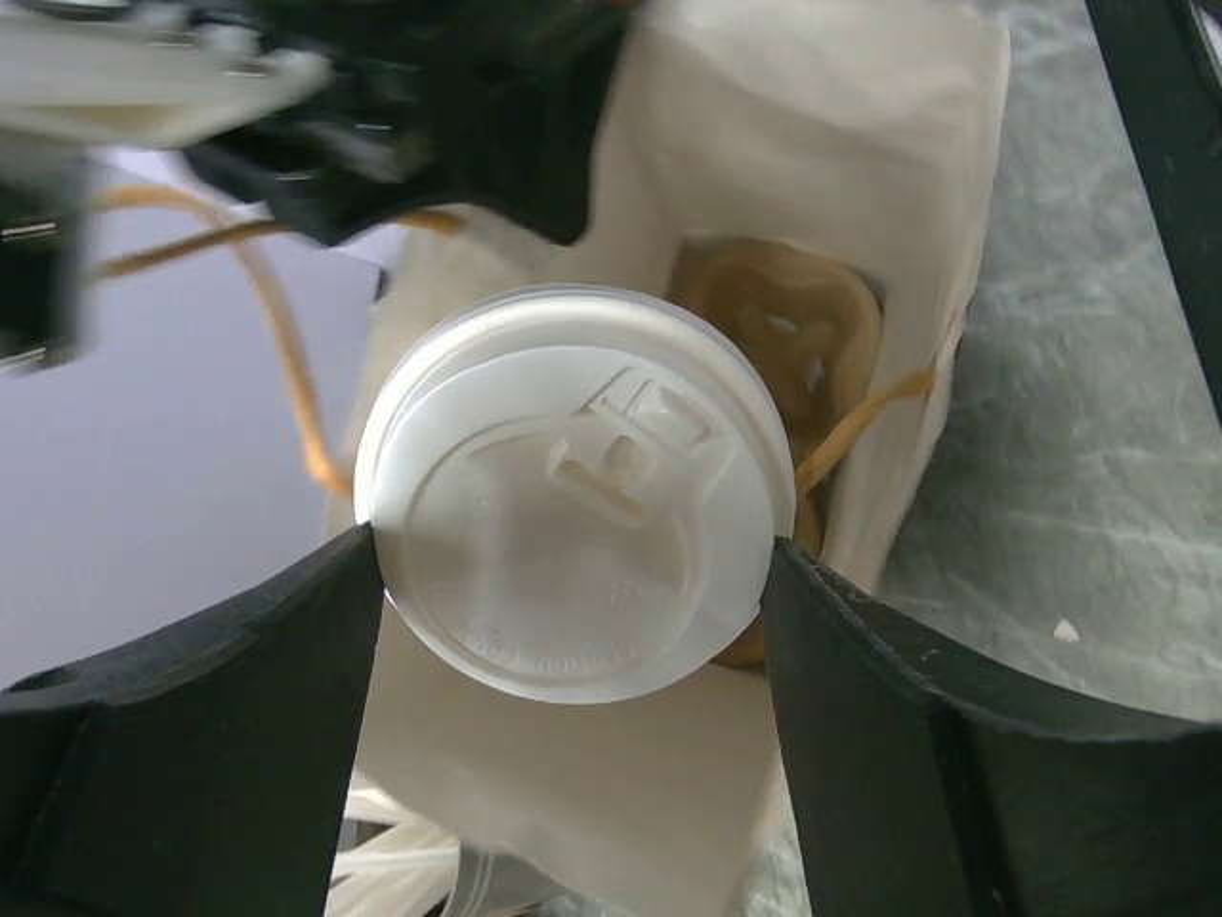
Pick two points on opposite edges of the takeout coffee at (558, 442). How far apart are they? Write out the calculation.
Real size ≈ 8.0 cm
Opposite edges: (500, 299), (658, 688)
Apparent size = √((658 − 500)² + (688 − 299)²) = 420 px
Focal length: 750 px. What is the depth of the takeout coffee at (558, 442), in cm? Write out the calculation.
Distance from the camera = focal length × real size / apparent size = 750 × 8.0 / 420 = 14.3 cm
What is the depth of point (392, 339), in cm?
21.2
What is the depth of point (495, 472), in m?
0.14
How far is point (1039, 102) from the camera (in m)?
0.37
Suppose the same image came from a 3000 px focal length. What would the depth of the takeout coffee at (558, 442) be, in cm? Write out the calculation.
Distance from the camera = focal length × real size / apparent size = 3000 × 8.0 / 420 = 57.1 cm
